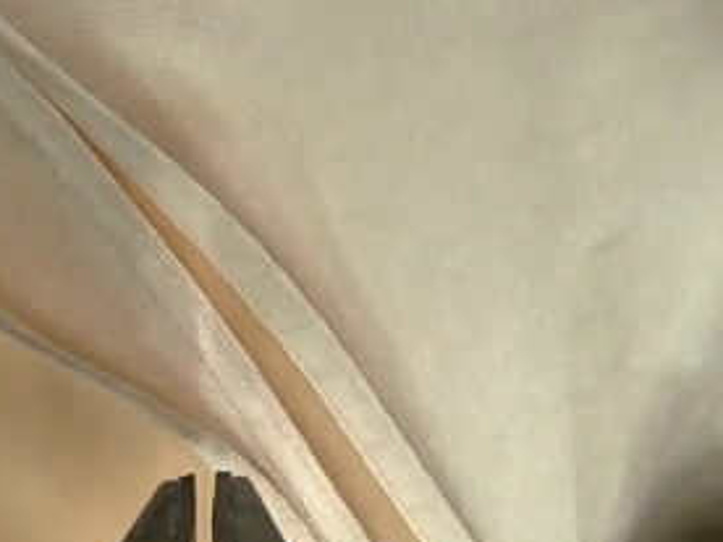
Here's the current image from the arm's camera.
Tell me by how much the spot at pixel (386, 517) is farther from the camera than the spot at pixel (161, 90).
about 38 millimeters

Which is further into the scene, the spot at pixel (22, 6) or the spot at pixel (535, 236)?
the spot at pixel (535, 236)

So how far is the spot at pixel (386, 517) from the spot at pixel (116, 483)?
about 48 millimeters

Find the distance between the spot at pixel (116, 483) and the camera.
about 159 millimeters

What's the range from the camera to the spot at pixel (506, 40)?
about 150 millimeters

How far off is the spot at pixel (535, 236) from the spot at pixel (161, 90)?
about 62 millimeters

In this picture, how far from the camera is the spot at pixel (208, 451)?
about 160 millimeters

